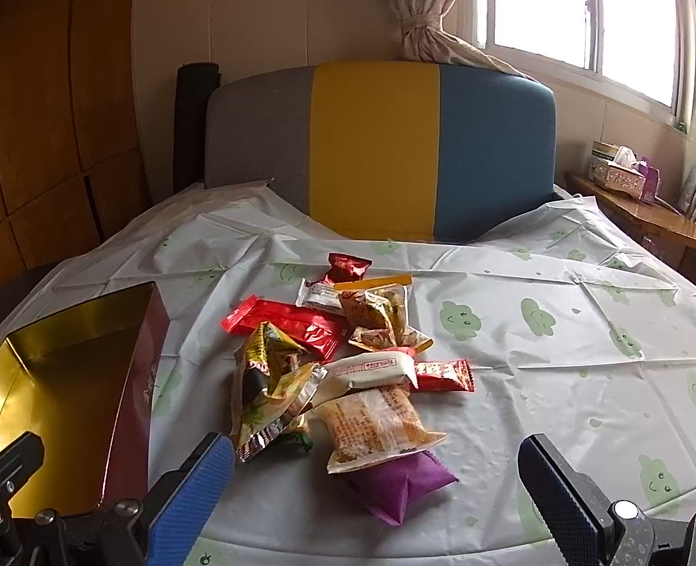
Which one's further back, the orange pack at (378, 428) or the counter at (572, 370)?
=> counter
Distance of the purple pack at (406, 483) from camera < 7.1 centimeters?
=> no
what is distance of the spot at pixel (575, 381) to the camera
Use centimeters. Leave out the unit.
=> 26.4
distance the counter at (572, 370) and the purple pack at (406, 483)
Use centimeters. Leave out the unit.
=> 22.3
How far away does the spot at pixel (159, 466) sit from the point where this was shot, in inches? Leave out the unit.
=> 8.0
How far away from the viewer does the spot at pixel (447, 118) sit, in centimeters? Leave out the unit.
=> 88.6
